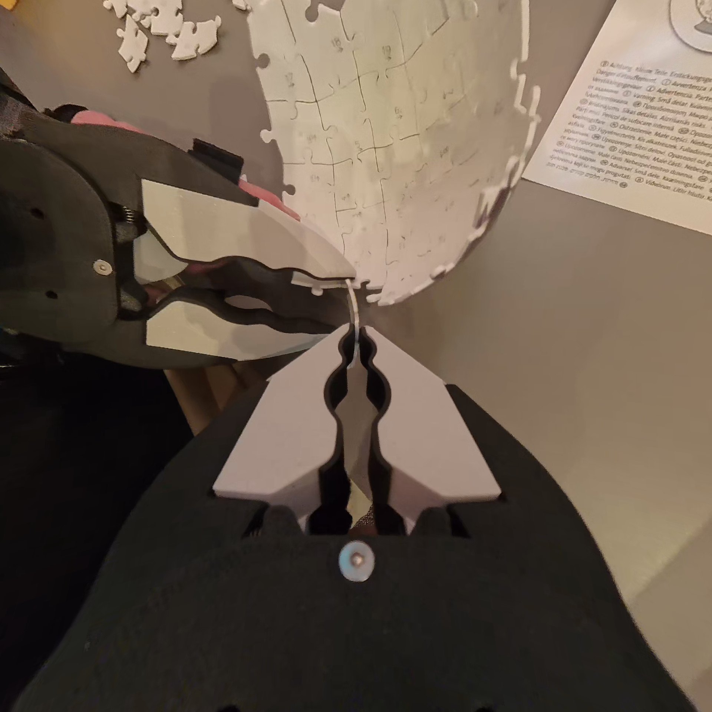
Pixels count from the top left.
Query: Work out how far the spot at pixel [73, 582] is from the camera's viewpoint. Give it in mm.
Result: 141 millimetres
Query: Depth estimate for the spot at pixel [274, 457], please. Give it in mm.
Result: 71 millimetres
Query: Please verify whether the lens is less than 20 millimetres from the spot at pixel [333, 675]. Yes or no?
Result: No
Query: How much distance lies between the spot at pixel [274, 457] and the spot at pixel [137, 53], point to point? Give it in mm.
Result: 339 millimetres
